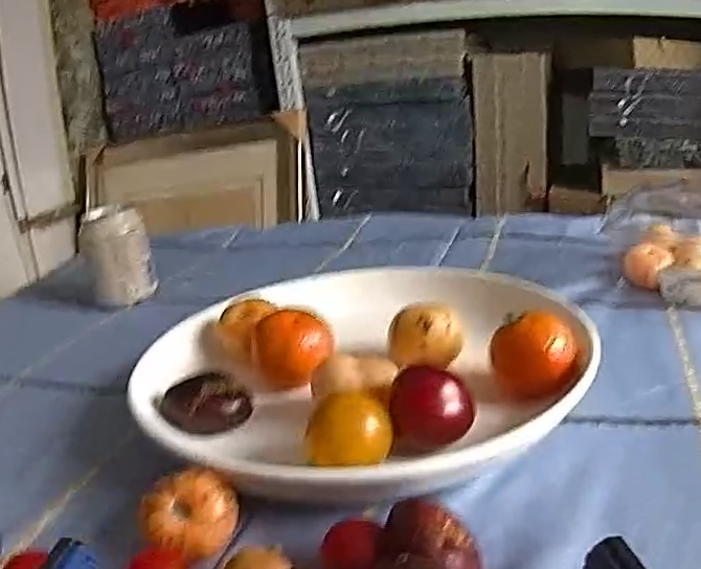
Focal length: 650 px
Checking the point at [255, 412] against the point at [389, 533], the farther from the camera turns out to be the point at [255, 412].
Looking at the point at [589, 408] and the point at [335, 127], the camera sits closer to the point at [589, 408].
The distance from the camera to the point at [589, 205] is 135 cm.
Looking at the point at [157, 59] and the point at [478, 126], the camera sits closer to the point at [478, 126].
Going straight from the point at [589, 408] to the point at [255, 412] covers 18 cm.
